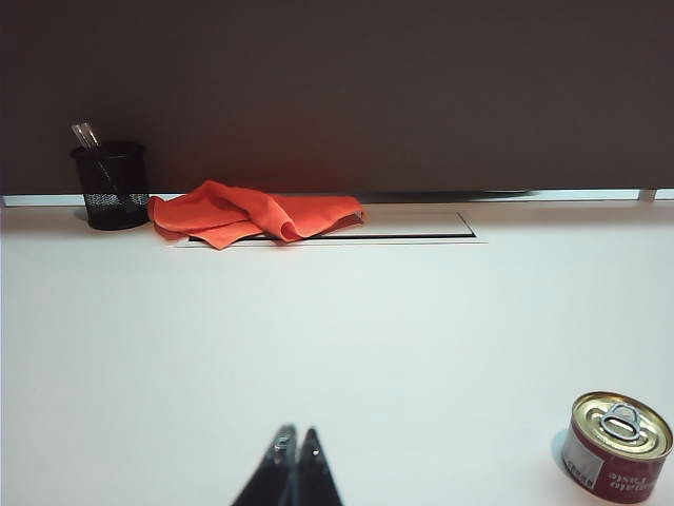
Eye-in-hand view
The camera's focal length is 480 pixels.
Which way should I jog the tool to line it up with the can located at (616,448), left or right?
right
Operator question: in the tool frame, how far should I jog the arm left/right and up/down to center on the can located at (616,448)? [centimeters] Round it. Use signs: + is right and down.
[16, 14]
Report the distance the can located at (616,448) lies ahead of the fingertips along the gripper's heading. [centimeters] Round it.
12
